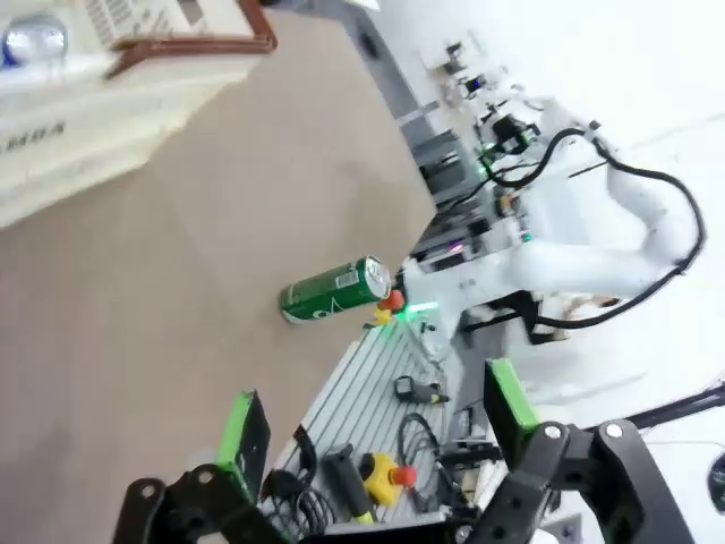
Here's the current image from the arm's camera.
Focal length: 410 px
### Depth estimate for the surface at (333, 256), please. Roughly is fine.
634 mm

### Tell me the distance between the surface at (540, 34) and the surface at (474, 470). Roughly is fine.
4090 mm

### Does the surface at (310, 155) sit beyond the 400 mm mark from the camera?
yes

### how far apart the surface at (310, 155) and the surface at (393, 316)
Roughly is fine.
473 mm

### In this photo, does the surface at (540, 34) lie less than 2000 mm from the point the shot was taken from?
no

